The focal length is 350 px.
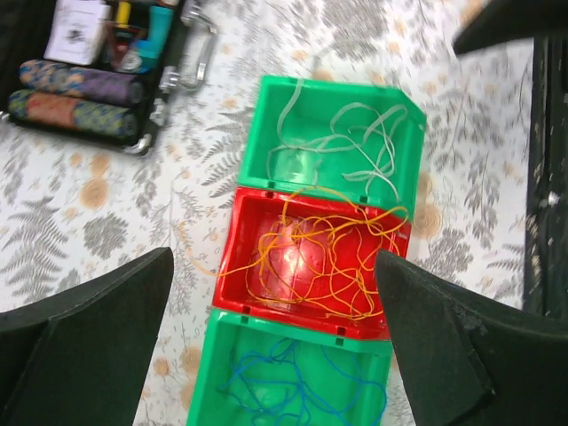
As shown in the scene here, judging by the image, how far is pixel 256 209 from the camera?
1.212ft

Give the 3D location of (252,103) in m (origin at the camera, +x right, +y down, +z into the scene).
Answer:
(-0.031, -0.144, 0.444)

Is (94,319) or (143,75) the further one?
(143,75)

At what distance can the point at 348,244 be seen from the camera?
396 millimetres

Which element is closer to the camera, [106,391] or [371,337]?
[106,391]

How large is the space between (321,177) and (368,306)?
15.5 centimetres

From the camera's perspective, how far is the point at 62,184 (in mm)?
466

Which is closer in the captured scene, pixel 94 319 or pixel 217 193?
pixel 94 319

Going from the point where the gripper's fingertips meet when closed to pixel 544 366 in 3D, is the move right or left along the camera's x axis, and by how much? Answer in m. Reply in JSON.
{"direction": "right", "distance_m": 0.045}

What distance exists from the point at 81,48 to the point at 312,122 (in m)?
0.330

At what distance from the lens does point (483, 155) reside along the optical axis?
393mm

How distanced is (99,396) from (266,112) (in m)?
0.316

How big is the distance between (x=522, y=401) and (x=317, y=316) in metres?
0.281

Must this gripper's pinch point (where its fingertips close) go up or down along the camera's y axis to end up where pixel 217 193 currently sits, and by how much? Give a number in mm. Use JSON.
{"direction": "up", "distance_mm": 46}

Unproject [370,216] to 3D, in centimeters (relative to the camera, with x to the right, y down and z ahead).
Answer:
(8.7, 0.0, 32.6)

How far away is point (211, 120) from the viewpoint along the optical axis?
449mm

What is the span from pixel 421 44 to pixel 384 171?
0.171m

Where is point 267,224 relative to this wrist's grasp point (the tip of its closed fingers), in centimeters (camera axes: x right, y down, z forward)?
(-1.0, -0.9, 25.5)

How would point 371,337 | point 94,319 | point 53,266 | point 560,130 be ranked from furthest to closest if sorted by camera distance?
point 53,266 > point 560,130 > point 371,337 > point 94,319

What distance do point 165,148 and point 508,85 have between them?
422mm

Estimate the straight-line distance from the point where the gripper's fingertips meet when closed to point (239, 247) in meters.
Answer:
0.207

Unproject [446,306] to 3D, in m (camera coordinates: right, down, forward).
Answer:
(0.043, 0.023, 0.088)

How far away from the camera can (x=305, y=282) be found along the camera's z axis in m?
0.396

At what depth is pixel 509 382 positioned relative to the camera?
64 mm

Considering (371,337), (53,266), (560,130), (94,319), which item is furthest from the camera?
(53,266)

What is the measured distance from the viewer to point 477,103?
0.403 m

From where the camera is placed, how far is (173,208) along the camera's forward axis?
437 mm
